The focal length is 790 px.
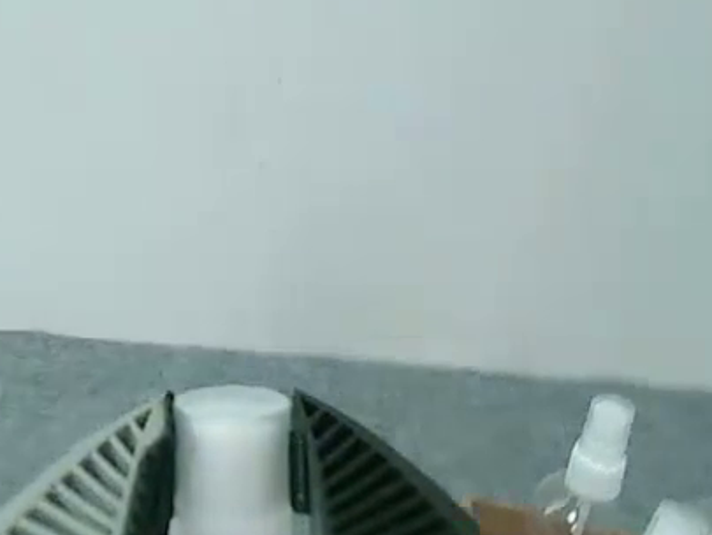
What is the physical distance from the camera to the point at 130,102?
44.9 cm

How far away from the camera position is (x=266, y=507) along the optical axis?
0.127 metres

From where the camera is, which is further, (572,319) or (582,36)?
(572,319)

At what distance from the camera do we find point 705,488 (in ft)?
1.714

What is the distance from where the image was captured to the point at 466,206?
0.516 meters

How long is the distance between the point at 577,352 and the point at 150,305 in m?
0.310

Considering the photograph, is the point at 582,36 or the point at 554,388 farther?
the point at 554,388

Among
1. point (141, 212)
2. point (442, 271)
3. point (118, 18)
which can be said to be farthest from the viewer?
point (442, 271)

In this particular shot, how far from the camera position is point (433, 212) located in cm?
51.5

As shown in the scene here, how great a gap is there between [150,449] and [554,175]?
0.437 meters

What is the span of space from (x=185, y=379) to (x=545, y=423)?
0.241 meters

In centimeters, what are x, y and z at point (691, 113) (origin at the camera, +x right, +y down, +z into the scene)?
(19.8, -9.1, 49.7)

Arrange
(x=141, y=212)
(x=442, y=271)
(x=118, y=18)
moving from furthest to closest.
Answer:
(x=442, y=271) > (x=141, y=212) > (x=118, y=18)

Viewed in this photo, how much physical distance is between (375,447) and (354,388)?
16.64 inches

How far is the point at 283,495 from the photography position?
0.426 ft

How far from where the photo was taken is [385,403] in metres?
0.524

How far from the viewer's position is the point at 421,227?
52.1 centimetres

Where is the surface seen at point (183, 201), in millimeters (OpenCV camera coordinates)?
(-108, -41, 489)

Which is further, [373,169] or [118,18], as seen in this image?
[373,169]

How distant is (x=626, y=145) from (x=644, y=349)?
0.172m

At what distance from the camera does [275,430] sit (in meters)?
0.126

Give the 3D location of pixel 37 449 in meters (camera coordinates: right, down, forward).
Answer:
(-0.179, 0.103, 0.431)

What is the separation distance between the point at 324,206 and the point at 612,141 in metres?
0.179
